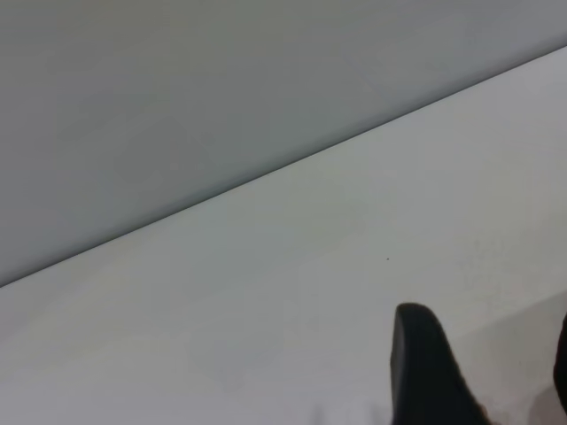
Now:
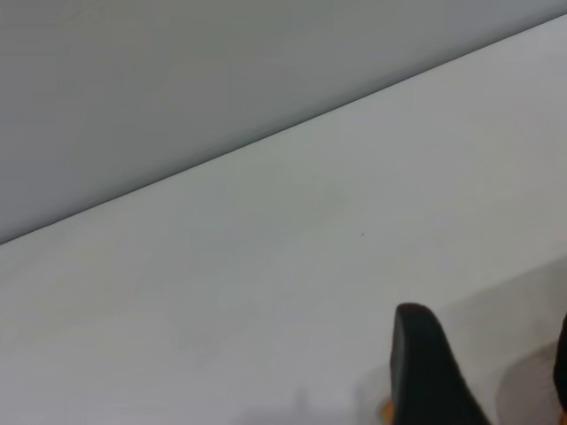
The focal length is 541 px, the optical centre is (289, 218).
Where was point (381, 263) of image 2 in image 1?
[407, 288]
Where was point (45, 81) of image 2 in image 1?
[79, 118]
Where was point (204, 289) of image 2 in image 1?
[231, 315]
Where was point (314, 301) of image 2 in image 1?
[340, 327]
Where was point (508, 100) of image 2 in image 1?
[531, 123]
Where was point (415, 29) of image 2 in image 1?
[435, 57]
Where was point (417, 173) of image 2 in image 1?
[441, 197]
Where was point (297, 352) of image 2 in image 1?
[324, 379]
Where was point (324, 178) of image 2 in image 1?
[348, 204]
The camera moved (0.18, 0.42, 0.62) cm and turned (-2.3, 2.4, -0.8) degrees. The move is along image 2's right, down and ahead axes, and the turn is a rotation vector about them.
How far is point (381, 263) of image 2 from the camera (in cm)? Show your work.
Same point in image 1: (407, 288)
Lens distortion: small
Without the rotation = (407, 288) rotated by (2.3, -2.4, 0.8) degrees = (382, 267)
Shift in y = 267 − 263 = 4 px, too small to triangulate
Estimated depth ≈ 43.8 cm
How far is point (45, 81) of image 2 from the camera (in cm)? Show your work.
Same point in image 1: (79, 118)
Lens distortion: small
Without the rotation = (79, 118) rotated by (2.3, -2.4, 0.8) degrees = (52, 90)
Shift in y = 90 − 81 = 9 px, too small to triangulate
Estimated depth ≈ 36.5 cm
